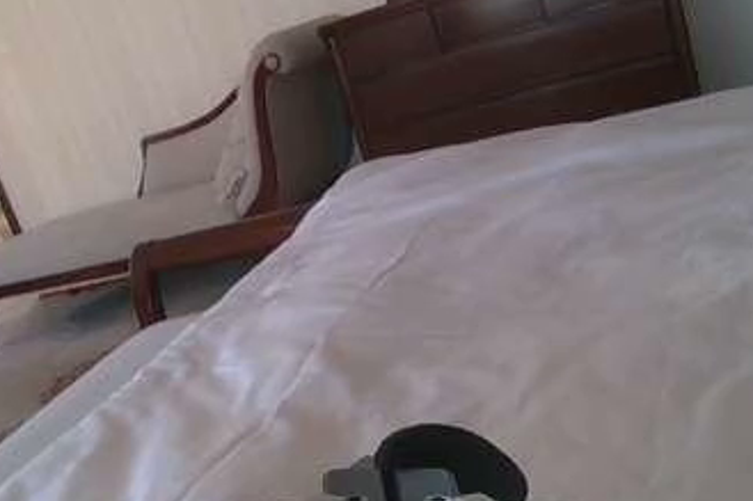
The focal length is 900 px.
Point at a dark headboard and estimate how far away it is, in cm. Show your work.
Location: (566, 33)
Endpoints: (340, 77), (680, 4)
Apparent span = √((680 − 340)² + (77 − 4)²) = 348 px
Real span ≈ 112.4 cm
Distance from the camera = focal length × real span ÷ apparent span = 900 × 112.4 ÷ 348 = 290.7 cm
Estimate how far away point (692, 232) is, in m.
0.831
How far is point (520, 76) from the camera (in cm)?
291.9
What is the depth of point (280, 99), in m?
3.065
